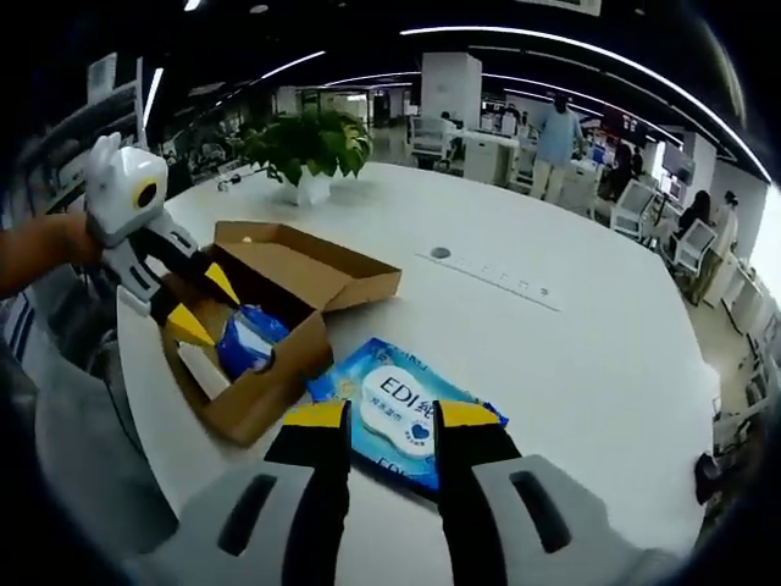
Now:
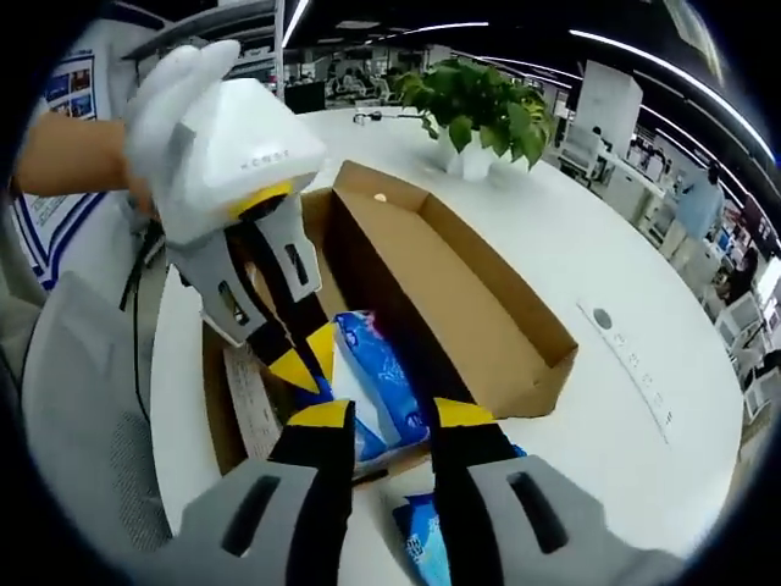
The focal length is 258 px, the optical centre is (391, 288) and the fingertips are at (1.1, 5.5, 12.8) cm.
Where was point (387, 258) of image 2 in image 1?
[254, 267]
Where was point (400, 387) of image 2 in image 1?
[282, 331]
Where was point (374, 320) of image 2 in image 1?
[260, 306]
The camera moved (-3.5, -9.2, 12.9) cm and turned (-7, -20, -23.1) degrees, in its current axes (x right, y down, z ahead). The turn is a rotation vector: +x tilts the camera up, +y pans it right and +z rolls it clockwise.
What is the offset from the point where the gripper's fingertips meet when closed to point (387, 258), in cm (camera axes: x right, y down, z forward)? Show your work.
In image 1: (254, 267)
Lens distortion: too large to triangulate
Depth by eye ≈ 21.3 cm
Right of the camera = (x - centre x) · depth / focal length = (387 - 391) · 21.3 / 258 = -0.3 cm
Down from the camera = (y - centre y) · depth / focal length = (258 - 288) · 21.3 / 258 = -2.5 cm
Offset = (right, down, depth) - fingertips = (-0.3, -2.5, 21.3) - (1.1, 5.5, 12.8) = (-1.4, -8.0, 8.5) cm
Would closing now pinch that exact spot? no
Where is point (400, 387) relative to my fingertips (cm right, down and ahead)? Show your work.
In image 1: (282, 331)
Lens distortion: small
With the camera's turn undone = (282, 331) rotated by (7, 20, 23.1) degrees = (375, 272)
Shift in y = 272 - 387 = -115 px
Pixels from centre = 272 - 288 = -16 px
Depth = (focal length · move down - pixels from centre · move ahead) / shift = (258 · (-9.2) - (-16) · 12.9) / (-115) = (-2373.6 - (-206.4)) / (-115) = -2167.2 / (-115) = 18.8 cm
Right of the camera ≈ 0.7 cm
Down from the camera ≈ 7.6 cm
Offset = (right, down, depth) - fingertips = (0.7, 7.6, 18.8) - (1.1, 5.5, 12.8) = (-0.4, 2.1, 6.0) cm
Would closing now pinch that exact spot? no
